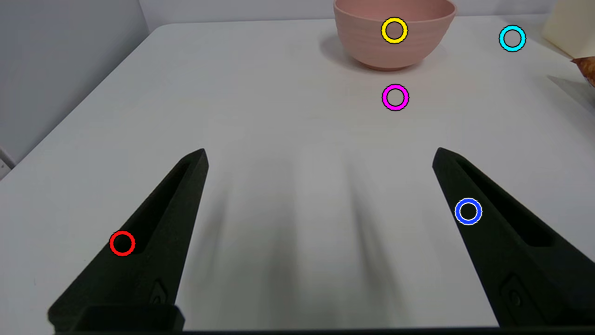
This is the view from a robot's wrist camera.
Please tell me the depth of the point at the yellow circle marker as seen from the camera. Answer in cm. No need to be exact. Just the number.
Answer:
32
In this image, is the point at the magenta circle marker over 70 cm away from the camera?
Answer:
nope
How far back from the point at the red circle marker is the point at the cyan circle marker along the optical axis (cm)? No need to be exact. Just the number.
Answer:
40
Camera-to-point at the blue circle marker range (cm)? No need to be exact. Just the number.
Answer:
10
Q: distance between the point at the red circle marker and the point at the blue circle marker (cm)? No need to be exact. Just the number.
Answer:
10
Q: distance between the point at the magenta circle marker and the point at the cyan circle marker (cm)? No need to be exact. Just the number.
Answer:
30
